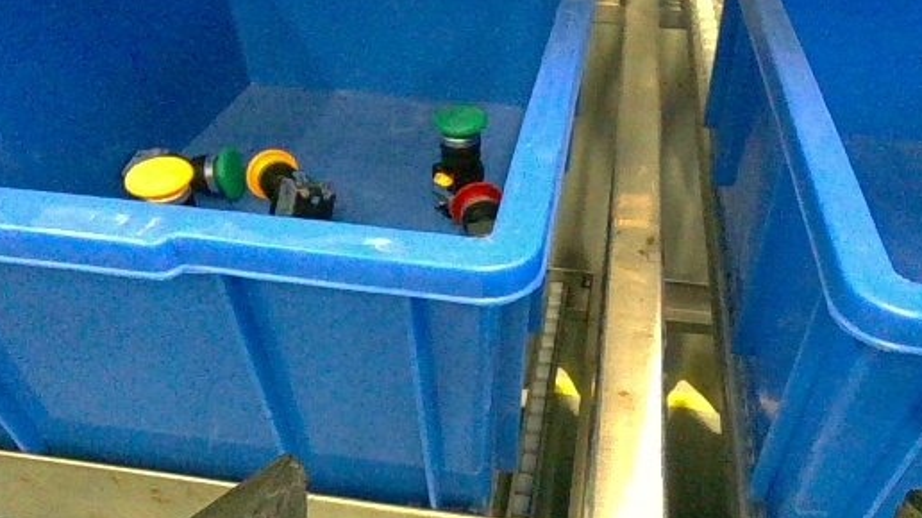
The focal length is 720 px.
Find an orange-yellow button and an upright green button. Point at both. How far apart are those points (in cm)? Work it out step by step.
Orange-yellow button: pixel (274, 172), depth ≈ 53.1 cm
Upright green button: pixel (458, 125), depth ≈ 54.6 cm
Gap in the image plane ≈ 14.2 cm
Depth gap = 54.6 − 53.1 = 1.5 cm
Distance = √(gap in the image plane² + depth gap²) = √(14.2² + 1.5²) = 14.3 cm
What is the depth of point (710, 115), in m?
0.561
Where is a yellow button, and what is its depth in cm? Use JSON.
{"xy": [158, 179], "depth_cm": 47.8}
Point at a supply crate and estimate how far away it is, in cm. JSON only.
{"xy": [318, 265], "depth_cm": 22.5}
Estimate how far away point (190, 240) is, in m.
0.225
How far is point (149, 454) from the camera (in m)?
0.340
